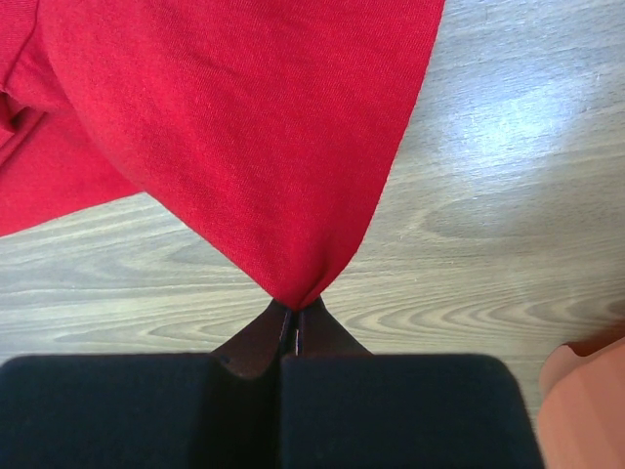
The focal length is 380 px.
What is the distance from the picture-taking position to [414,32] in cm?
15.3

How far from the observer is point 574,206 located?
0.184 m

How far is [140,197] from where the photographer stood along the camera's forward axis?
22.5cm

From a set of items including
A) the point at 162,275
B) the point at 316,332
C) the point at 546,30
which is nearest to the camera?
the point at 316,332

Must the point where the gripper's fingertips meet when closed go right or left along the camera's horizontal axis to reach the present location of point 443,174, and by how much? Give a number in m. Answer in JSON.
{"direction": "right", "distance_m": 0.069}

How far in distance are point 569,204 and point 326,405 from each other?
19.8cm

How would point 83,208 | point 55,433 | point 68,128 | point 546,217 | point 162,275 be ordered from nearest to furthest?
point 55,433 < point 546,217 < point 68,128 < point 83,208 < point 162,275

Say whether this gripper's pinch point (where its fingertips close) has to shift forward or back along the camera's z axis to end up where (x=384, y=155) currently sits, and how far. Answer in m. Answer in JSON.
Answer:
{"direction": "forward", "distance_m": 0.020}

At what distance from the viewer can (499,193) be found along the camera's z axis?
0.187m

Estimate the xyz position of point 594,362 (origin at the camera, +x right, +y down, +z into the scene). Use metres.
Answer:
(0.149, 0.067, 0.202)

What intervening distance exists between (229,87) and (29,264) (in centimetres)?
21.7

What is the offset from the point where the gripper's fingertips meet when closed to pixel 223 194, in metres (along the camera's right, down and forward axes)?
(-0.035, -0.038, 0.020)

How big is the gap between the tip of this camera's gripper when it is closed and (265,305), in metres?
0.114

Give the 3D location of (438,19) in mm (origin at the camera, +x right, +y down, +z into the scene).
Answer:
(49, -86, 150)

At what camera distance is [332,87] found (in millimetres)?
166

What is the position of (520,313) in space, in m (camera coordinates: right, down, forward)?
(0.121, 0.045, 0.224)

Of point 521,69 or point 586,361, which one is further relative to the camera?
point 586,361

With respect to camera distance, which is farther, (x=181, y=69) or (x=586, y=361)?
(x=586, y=361)

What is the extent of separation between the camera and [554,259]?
0.662 feet

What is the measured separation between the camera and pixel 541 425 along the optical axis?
0.229m

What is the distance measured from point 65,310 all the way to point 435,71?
0.309 m

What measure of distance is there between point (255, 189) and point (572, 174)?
14.6cm

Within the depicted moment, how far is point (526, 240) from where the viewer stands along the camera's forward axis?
0.198 metres

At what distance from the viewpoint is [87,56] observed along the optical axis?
174 mm

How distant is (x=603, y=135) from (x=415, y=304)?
12.7 cm

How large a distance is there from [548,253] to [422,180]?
0.261 ft

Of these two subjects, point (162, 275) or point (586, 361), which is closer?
point (586, 361)
